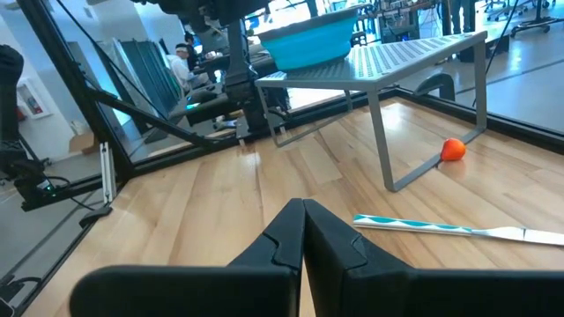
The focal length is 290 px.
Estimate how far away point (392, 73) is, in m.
0.335
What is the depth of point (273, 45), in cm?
48.5
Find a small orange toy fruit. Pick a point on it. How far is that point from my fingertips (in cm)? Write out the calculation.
Where the fingertips would meet: pixel (307, 208), depth ≈ 10.9 cm
Small orange toy fruit: pixel (453, 152), depth ≈ 40.3 cm
Ahead = object depth - fingertip depth = 40.3 - 10.9 = 29.4 cm
Right of the fingertips ≈ 23.7 cm
Down from the fingertips ≈ -2.9 cm
Straight-line distance = √(ahead² + right² + down²) = √(29.4² + 23.7² + (-2.9)²) = 37.9 cm
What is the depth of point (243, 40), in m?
0.686
